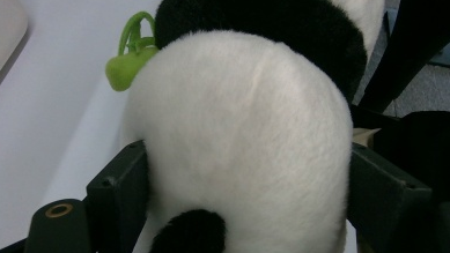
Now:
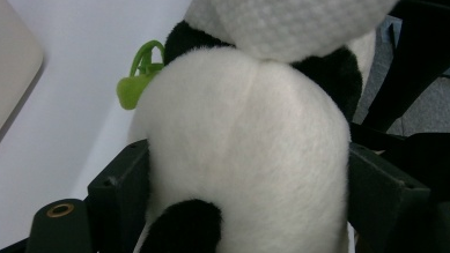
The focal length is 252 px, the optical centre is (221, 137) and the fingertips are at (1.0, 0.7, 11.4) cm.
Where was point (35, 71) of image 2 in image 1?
[20, 35]
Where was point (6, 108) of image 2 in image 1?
out of view
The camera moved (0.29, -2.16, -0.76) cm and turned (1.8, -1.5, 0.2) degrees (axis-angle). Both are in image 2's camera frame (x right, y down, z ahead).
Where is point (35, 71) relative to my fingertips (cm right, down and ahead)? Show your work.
In image 1: (20, 35)
Lens distortion: small
Without the rotation = (20, 35) rotated by (-1.8, 1.5, -0.2) degrees = (33, 47)
Disparity in y = 47 − 71 = -24 px
Pixels from centre = 47 − 137 = -90 px
Depth = (focal length × move down − pixels from centre × move ahead) / disparity = (252 × (-2.16) − (-90) × (-0.76)) / (-24) = (-544.32 − 68.4) / (-24) = -612.72 / (-24) = 25.5 cm
Right of the camera ≈ -19.0 cm
Down from the camera ≈ -6.8 cm
Offset = (right, down, depth) − fingertips = (-19.0, -6.8, 25.5) − (1.0, 0.7, 11.4) = (-20.0, -7.5, 14.1) cm
Would closing now pinch that exact spot? no
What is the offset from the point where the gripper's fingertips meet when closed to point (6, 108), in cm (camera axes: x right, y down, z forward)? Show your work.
In image 1: out of view, so can't triangulate
Depth ≈ 22.7 cm
Right of the camera ≈ -19.6 cm
Down from the camera ≈ -2.7 cm
Offset = (right, down, depth) − fingertips = (-19.6, -2.7, 22.7) − (1.0, 0.7, 11.4) = (-20.6, -3.4, 11.3) cm
Would closing now pinch that exact spot? no
